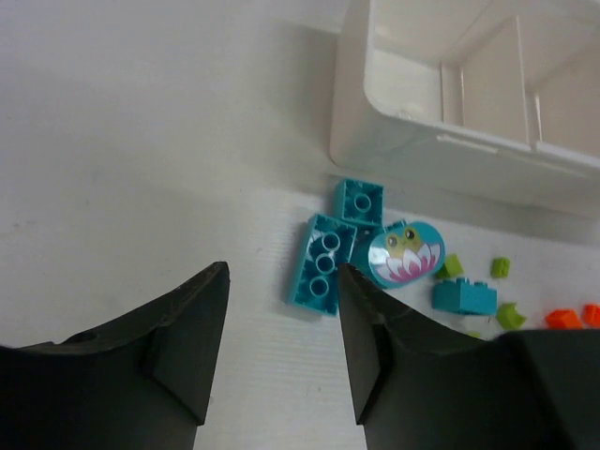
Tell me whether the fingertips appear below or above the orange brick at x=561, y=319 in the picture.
above
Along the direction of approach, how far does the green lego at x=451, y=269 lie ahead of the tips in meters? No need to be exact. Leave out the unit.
0.07
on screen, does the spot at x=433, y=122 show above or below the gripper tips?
above
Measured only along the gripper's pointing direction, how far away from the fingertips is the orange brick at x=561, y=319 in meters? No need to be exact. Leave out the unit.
0.05
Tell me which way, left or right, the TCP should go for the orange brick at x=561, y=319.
right
